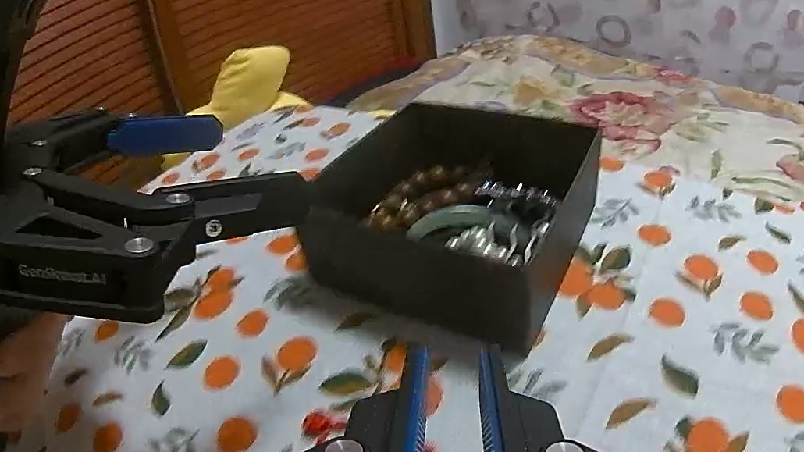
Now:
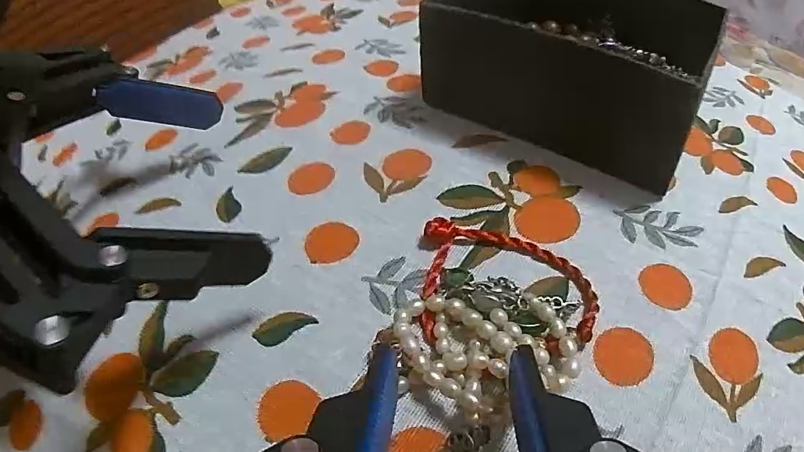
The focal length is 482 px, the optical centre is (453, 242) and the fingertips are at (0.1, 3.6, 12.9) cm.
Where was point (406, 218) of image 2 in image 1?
[293, 409]
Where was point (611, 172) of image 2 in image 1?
[480, 336]
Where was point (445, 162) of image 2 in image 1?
[328, 349]
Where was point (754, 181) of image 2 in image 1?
[634, 311]
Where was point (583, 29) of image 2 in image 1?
[466, 173]
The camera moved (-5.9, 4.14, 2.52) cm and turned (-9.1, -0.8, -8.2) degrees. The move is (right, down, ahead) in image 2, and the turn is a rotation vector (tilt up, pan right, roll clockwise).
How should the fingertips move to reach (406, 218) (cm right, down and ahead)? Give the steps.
Same point in image 1: (293, 409)
Lens distortion: too large to triangulate
Estimated depth: about 18.5 cm
Right of the camera = (x - centre x) * depth / focal length = (406 - 453) * 18.5 / 482 = -1.8 cm
Down from the camera = (y - centre y) * depth / focal length = (218 - 242) * 18.5 / 482 = -0.9 cm
From the fingertips = (right, down, depth) - fingertips = (-1.8, -0.9, 18.5) - (0.1, 3.6, 12.9) = (-1.9, -4.5, 5.6) cm
If I closed now, would that point be between the fingertips? no
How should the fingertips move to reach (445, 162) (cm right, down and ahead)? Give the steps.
Same point in image 1: (328, 349)
Lens distortion: small
With the camera's turn undone = (328, 349) rotated by (9.1, 0.8, 8.2) degrees = (329, 253)
Disparity in x = 329 - 445 = -116 px
Pixels from centre = 329 - 453 = -124 px
Depth = (focal length * move right - pixels from centre * move ahead) / disparity = (482 * (-5.9) - (-124) * 2.52) / (-116) = (-2843.8 - (-312.48)) / (-116) = -2531.32 / (-116) = 21.8 cm
Right of the camera = (x - centre x) * depth / focal length = (445 - 453) * 21.8 / 482 = -0.4 cm
Down from the camera = (y - centre y) * depth / focal length = (162 - 242) * 21.8 / 482 = -3.6 cm
From the fingertips = (right, down, depth) - fingertips = (-0.4, -3.6, 21.8) - (0.1, 3.6, 12.9) = (-0.5, -7.2, 8.9) cm
If I closed now, would that point be between the fingertips? no
